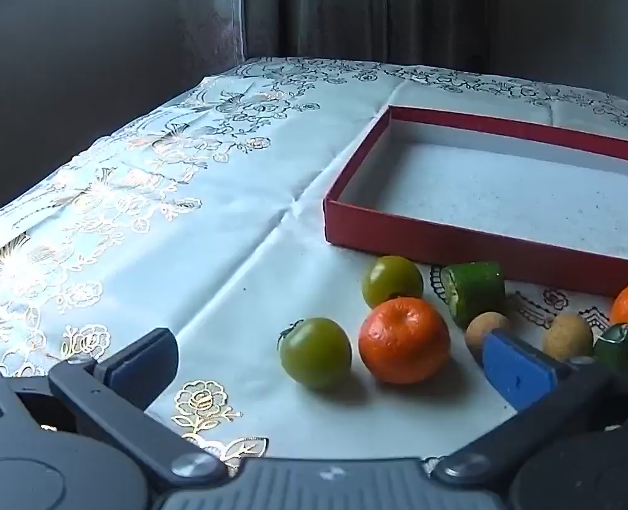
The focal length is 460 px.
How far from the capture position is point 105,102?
80.8cm

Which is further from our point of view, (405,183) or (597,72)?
(597,72)

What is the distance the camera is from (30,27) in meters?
0.649

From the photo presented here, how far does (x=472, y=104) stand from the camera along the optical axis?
518 millimetres

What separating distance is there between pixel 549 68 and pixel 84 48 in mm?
1189

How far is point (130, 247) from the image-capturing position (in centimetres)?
32.7

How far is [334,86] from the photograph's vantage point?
1.889 feet

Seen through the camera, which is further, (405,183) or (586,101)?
(586,101)

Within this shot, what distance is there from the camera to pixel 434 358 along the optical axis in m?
0.212

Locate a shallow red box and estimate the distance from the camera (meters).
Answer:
(531,255), 0.255 meters

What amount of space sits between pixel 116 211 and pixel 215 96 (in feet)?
0.959

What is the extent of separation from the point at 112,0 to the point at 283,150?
0.592m

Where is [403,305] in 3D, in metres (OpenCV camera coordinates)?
(0.044, 0.025, 0.225)

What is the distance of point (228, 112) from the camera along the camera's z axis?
0.537m

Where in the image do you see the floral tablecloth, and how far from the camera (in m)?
[96, 211], 0.368 m

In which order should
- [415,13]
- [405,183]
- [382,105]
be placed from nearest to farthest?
[405,183], [382,105], [415,13]

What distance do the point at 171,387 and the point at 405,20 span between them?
0.976m

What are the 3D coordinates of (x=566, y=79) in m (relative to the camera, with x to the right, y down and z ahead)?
(0.713, -0.488, 1.104)

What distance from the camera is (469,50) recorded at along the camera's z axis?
1225 mm
